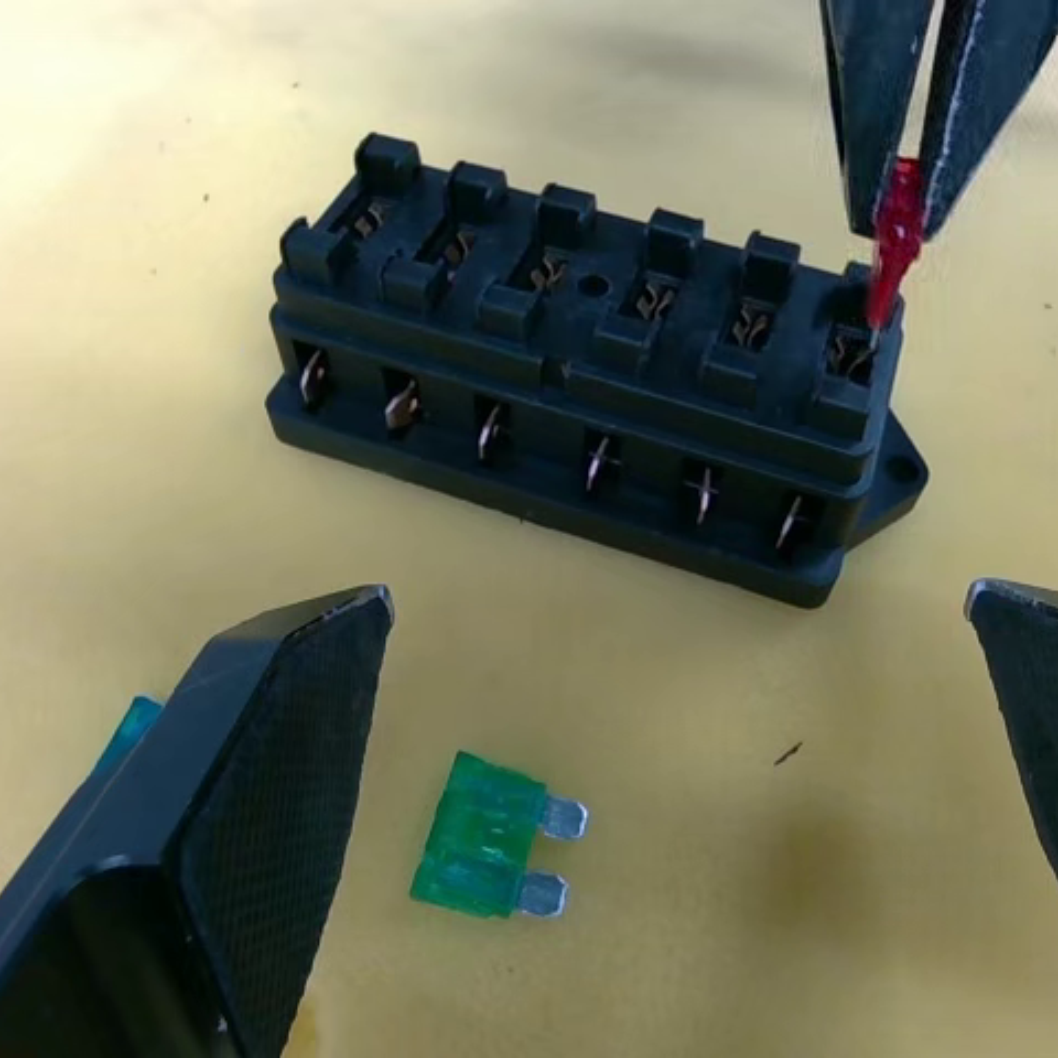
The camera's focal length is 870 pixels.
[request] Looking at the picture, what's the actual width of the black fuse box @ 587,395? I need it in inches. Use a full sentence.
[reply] The span of the black fuse box @ 587,395 from edge to edge is 2.0 in.
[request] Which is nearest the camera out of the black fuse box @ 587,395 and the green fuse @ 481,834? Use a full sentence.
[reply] Of the black fuse box @ 587,395 and the green fuse @ 481,834, the one in front from the camera's view is the green fuse.
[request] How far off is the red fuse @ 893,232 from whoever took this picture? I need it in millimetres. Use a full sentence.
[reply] Measured from the camera, the red fuse @ 893,232 is 102 mm away.
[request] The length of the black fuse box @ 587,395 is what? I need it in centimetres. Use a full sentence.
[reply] The longest measurement of the black fuse box @ 587,395 is around 10.5 cm.
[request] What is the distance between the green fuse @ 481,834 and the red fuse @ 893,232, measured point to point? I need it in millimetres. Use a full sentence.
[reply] The direct distance between the green fuse @ 481,834 and the red fuse @ 893,232 works out to 88 mm.
